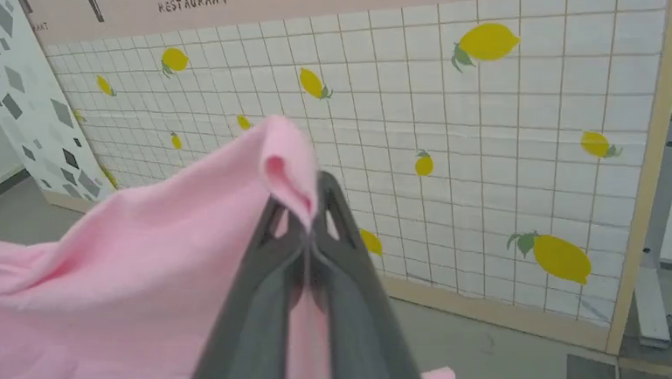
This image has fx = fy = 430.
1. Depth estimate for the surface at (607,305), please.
around 0.662 m
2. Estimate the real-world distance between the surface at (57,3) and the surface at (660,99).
around 1.025 m
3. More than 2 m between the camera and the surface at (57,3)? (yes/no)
no
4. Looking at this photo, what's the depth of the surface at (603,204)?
around 0.577 m
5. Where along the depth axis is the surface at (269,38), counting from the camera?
around 0.646 m
